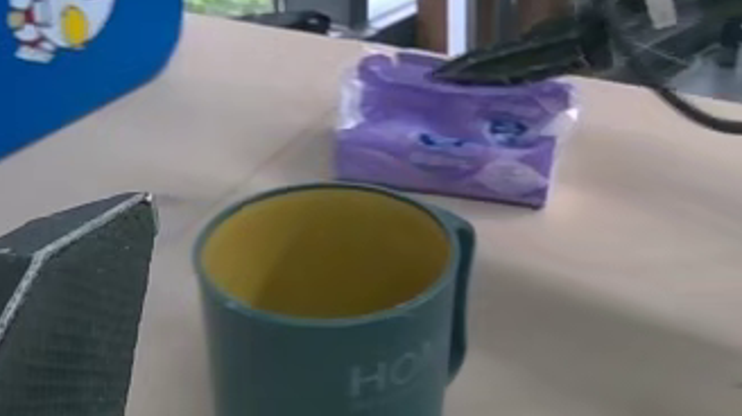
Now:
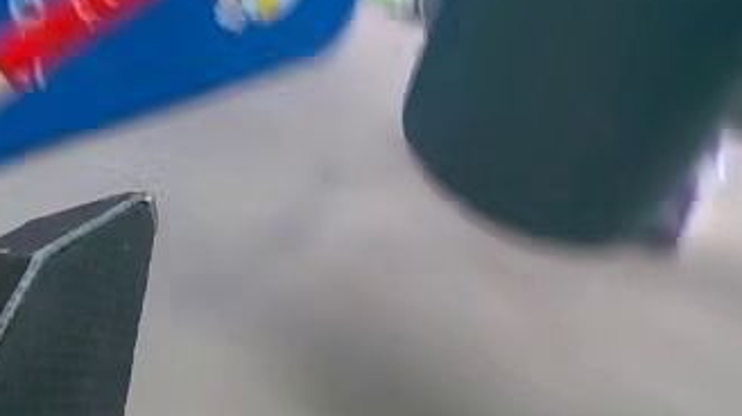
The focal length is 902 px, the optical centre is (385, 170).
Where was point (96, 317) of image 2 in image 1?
on the gripper
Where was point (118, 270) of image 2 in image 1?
on the gripper
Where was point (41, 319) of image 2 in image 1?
on the gripper
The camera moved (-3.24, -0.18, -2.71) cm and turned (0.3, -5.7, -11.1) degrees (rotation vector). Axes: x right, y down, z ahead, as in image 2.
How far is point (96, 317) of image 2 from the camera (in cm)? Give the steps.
Same point in image 1: it moves with the camera, so can't triangulate
Depth ≈ 8.3 cm
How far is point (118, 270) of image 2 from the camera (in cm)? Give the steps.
Same point in image 1: it moves with the camera, so can't triangulate
Depth ≈ 9.0 cm
